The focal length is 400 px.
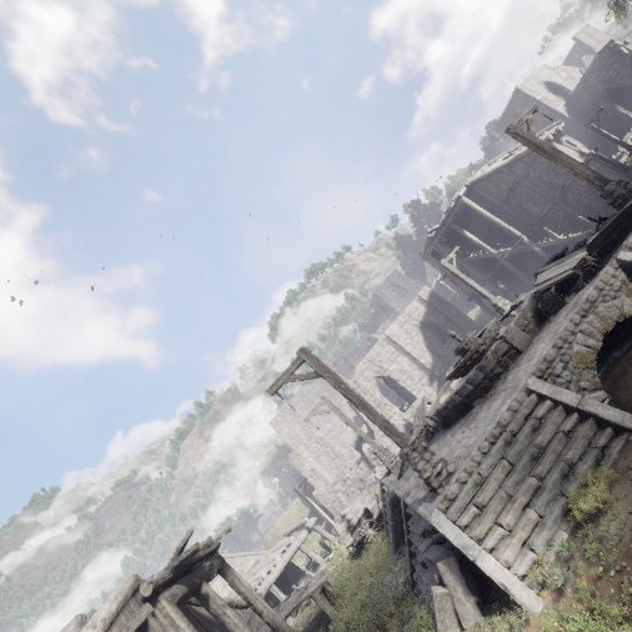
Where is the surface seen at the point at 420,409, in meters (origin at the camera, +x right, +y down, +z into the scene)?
(4.80, 4.16, 17.98)

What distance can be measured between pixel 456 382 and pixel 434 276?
137ft

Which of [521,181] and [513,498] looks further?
[521,181]

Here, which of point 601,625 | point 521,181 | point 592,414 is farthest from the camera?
point 521,181

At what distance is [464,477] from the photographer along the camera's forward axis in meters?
8.58

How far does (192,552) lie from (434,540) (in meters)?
7.01

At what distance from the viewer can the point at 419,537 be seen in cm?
1058

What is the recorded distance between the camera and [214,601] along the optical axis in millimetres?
12067

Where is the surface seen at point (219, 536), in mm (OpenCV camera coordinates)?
(-3167, 7359, 13971)

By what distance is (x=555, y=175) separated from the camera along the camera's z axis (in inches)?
1021

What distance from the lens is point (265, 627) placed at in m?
16.8

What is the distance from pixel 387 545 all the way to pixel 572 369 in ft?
38.6

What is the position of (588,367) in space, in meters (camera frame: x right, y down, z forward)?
(6.44, 1.20, 9.06)

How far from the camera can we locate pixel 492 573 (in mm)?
7037

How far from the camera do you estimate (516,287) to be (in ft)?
105

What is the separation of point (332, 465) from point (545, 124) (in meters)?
40.2

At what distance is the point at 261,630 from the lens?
55.3ft

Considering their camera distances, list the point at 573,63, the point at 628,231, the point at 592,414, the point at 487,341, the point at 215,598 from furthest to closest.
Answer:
the point at 573,63 → the point at 487,341 → the point at 215,598 → the point at 628,231 → the point at 592,414

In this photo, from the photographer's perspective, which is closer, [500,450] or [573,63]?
[500,450]

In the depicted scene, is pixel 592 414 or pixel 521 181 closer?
pixel 592 414

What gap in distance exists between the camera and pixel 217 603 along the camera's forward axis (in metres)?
12.0

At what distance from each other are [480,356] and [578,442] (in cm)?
672

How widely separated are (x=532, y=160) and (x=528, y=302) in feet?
60.8
